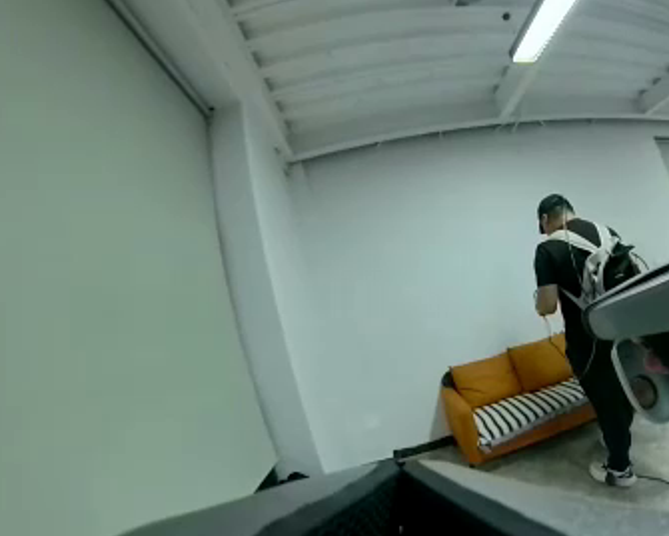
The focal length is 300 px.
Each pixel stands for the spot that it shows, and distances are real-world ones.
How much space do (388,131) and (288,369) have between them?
216.5cm

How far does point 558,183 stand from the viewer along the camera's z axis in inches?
96.06

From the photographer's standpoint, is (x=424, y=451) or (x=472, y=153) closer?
(x=424, y=451)

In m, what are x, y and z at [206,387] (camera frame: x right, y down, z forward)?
(-0.489, 0.426, 1.054)

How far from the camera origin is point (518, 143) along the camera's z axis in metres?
2.564

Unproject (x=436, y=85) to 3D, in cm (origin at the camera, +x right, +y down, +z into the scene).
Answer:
(78.1, -154.7, 227.3)

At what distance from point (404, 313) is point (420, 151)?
4.906ft

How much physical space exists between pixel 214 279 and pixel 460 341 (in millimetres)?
1941

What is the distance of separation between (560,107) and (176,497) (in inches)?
154.65

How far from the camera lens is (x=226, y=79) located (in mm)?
1515

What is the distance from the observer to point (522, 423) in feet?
5.154

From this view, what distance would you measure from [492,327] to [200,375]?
7.329 feet

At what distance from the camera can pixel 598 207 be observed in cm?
233.8

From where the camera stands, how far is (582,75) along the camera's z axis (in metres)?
2.057

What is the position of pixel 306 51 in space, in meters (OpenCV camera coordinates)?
(-0.219, -1.395, 1.803)

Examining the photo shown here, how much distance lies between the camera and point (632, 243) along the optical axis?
7.280ft

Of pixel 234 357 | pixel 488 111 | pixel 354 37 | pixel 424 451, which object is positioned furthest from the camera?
pixel 488 111

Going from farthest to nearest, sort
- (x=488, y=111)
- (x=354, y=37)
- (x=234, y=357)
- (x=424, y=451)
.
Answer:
(x=488, y=111), (x=424, y=451), (x=354, y=37), (x=234, y=357)

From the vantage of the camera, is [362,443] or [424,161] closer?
[362,443]

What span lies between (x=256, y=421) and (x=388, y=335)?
4.566 feet

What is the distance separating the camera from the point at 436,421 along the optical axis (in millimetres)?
2237

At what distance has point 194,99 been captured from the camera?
1.526 m

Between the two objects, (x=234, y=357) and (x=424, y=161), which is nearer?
(x=234, y=357)
